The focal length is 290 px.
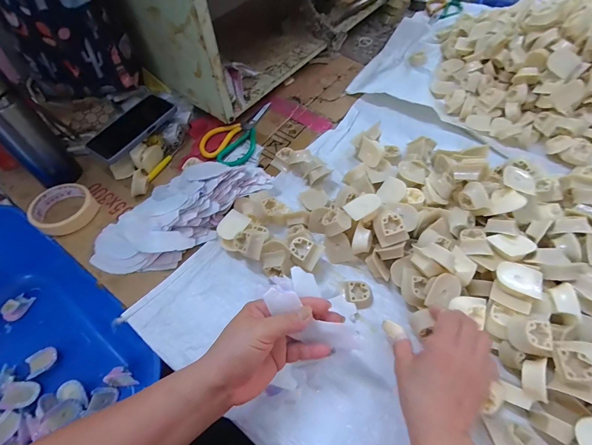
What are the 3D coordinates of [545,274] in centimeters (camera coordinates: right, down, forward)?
(31.2, 6.6, 35.7)

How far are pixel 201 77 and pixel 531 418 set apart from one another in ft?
2.22

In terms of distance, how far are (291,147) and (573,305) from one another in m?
0.48

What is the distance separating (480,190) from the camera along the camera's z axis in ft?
1.33

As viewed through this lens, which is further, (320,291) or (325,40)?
(325,40)

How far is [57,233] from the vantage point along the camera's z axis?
46.6 centimetres

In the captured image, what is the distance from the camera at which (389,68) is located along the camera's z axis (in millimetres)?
709

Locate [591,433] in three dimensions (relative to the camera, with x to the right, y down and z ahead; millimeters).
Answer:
(301, 214, 290)

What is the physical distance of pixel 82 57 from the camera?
1.490ft

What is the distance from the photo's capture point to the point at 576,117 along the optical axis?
0.52m

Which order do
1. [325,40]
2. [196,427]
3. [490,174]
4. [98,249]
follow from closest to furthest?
[196,427] < [98,249] < [490,174] < [325,40]

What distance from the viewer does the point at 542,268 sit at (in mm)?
358

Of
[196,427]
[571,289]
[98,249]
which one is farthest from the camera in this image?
[98,249]

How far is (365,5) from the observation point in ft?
2.41

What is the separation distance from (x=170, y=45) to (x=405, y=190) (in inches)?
18.62

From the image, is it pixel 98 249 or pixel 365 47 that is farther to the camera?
pixel 365 47

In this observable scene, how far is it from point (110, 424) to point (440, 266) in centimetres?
38.1

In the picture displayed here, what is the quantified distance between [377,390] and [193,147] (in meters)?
0.52

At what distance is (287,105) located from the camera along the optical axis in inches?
25.27

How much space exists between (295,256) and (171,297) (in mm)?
191

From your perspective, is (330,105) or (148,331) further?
(330,105)

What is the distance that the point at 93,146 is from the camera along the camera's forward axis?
1.750 ft

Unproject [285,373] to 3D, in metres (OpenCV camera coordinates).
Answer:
(-0.013, 0.187, 0.354)
